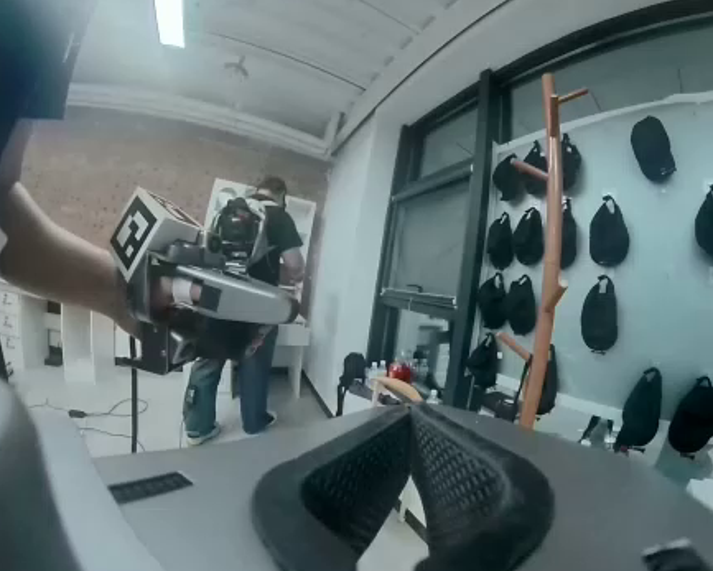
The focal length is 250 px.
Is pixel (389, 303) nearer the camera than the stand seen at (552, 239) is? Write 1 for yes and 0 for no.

0

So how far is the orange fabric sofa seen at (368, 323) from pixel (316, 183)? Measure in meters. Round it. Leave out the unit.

Not visible.

